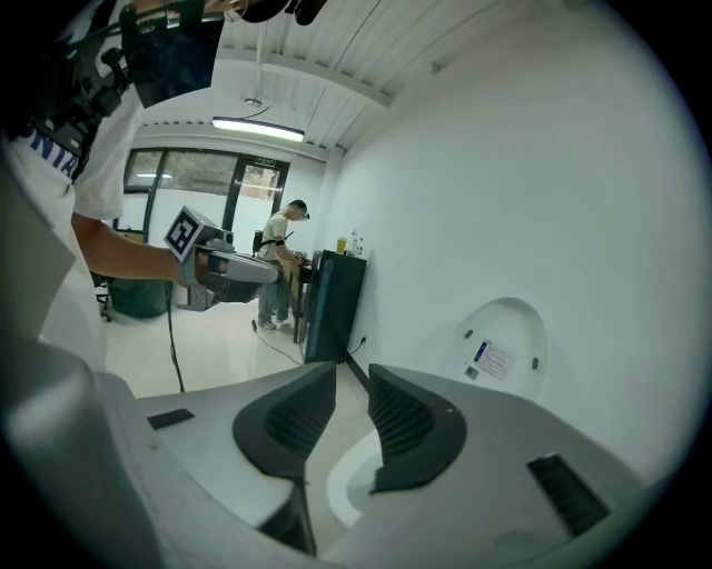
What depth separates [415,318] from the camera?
944mm

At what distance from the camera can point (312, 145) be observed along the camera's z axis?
8.037 feet

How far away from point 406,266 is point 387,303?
305 millimetres

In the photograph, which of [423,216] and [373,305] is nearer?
[423,216]

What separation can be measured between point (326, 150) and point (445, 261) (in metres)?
3.01

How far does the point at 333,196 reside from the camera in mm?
2619

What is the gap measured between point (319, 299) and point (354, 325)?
0.45m

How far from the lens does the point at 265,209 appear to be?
8.762 feet

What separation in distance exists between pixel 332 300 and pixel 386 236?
0.68 m

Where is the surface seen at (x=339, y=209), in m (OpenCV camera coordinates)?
(-0.158, -1.017, 2.268)

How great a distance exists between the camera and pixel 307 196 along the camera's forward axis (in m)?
2.73

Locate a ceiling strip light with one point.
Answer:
[258, 128]

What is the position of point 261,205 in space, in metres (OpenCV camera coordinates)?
(-1.582, -1.357, 2.637)

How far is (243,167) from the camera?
2.35 meters

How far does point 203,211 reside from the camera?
2.27 meters

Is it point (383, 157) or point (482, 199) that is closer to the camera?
point (482, 199)

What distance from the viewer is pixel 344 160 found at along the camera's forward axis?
2.42 metres
